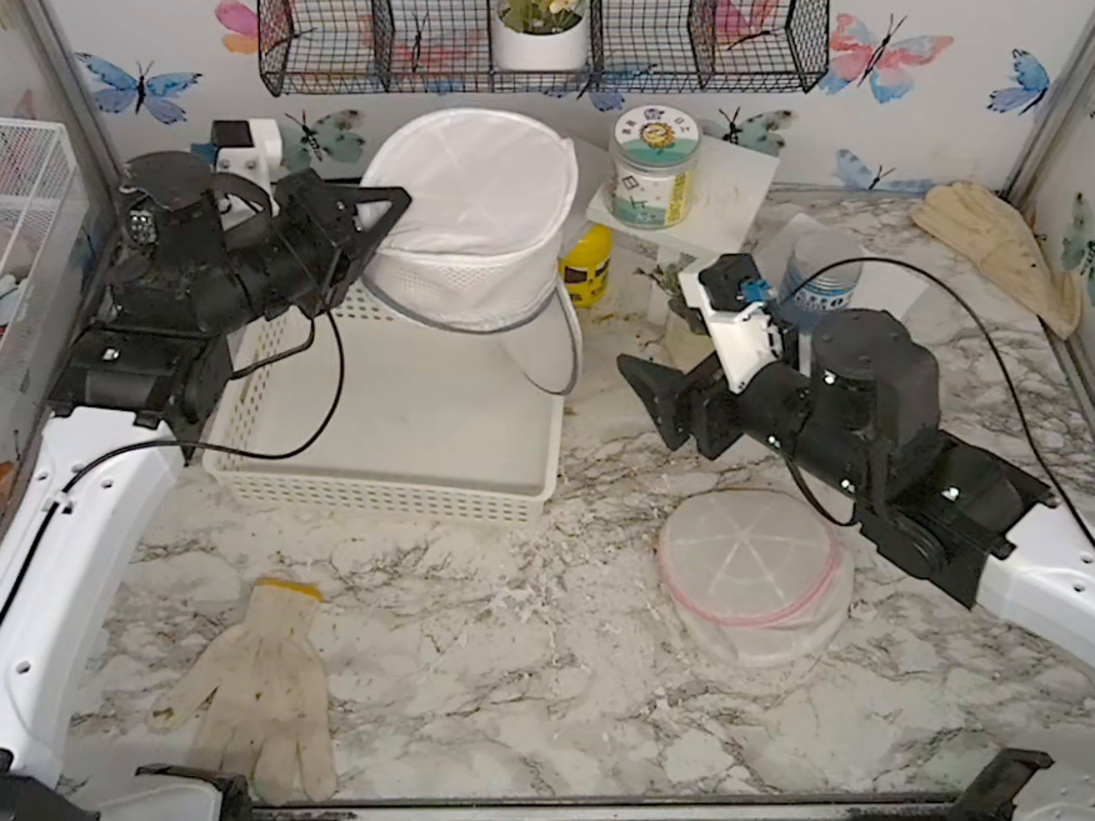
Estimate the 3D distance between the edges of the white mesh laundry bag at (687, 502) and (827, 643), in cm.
17.9
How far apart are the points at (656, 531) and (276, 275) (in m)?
0.50
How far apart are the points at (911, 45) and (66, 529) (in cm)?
103.0
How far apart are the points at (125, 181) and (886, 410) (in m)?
0.46
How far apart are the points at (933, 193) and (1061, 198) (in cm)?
15.2
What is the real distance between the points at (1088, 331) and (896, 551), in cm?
75.2
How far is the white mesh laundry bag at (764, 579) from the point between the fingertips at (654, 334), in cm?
27.4
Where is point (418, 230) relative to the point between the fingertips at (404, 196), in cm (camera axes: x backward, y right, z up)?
1.0, 1.1, -2.6
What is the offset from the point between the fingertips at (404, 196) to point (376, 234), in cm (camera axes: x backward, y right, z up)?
4.6, -1.4, -3.1
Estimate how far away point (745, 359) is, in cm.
64.3
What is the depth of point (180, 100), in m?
1.16
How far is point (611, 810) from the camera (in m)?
0.79
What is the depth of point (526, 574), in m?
0.92
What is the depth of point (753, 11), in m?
1.02
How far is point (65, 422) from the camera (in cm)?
50.4
